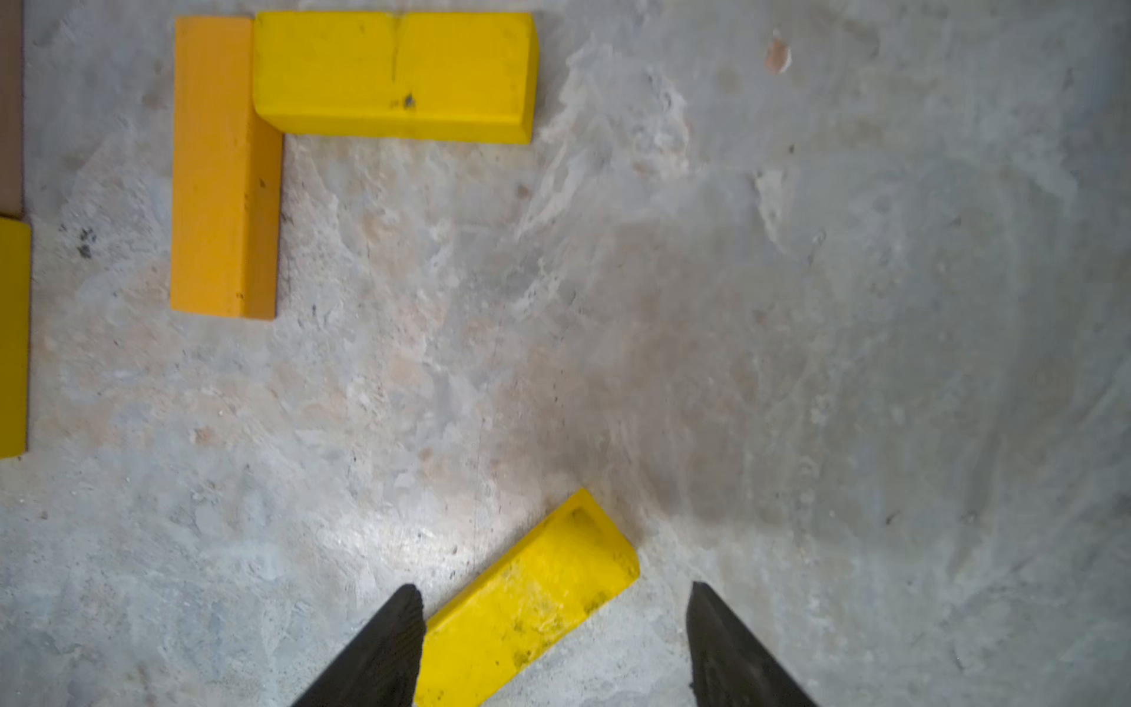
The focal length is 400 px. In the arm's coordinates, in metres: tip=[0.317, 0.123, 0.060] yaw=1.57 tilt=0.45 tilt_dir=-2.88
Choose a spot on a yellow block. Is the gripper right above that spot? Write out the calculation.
Yellow block: pixel (571, 565)
Where the gripper would land: (564, 539)
Offset right in the picture ~ 0.002 m
Offset up in the picture ~ -0.008 m
Picture right, in the arm's axes = (cos(yaw), sin(yaw)) = (cos(1.57), sin(1.57)) = (0.001, 1.000)
Picture up, in the arm's axes = (-sin(yaw), cos(yaw)) = (-1.000, 0.001)
Move = offset right * picture right + offset up * picture up = 0.002 * (0.001, 1.000) + (-0.008) * (-1.000, 0.001) = (0.008, 0.002) m
Target = tip + move = (0.317, 0.123) + (0.008, 0.002) = (0.325, 0.125) m
Length of the move = sqrt(0.008**2 + 0.002**2) = 0.008 m
Lined up (within 0.02 m)? 0.008 < 0.02, so yes
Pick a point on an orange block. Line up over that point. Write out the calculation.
Orange block: pixel (225, 145)
Where the gripper would land: (564, 539)
Offset right in the picture ~ -0.116 m
Offset up in the picture ~ 0.122 m
Picture right, in the arm's axes = (cos(yaw), sin(yaw)) = (cos(1.57), sin(1.57)) = (0.001, 1.000)
Picture up, in the arm's axes = (-sin(yaw), cos(yaw)) = (-1.000, 0.001)
Move = offset right * picture right + offset up * picture up = -0.116 * (0.001, 1.000) + 0.122 * (-1.000, 0.001) = (-0.122, -0.116) m
Target = tip + move = (0.317, 0.123) + (-0.122, -0.116) = (0.195, 0.007) m
Length of the move = sqrt((-0.122)**2 + (-0.116)**2) = 0.168 m
Lined up already (within 0.02 m)? 0.168 >= 0.02, so no
